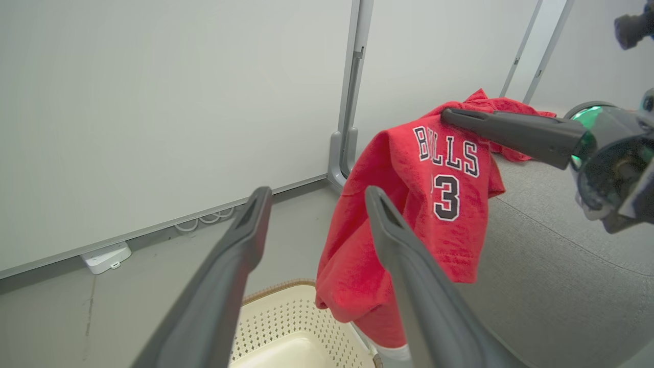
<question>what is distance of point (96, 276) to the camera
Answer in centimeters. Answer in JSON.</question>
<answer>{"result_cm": 58.6}</answer>
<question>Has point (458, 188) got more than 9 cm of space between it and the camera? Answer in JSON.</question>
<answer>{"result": true}</answer>
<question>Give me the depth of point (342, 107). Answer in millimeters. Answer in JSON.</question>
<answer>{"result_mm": 814}</answer>
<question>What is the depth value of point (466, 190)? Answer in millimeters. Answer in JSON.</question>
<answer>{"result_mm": 162}</answer>
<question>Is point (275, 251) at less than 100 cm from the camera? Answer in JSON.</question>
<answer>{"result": true}</answer>
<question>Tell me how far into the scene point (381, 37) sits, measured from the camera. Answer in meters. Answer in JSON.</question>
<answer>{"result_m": 0.770}</answer>
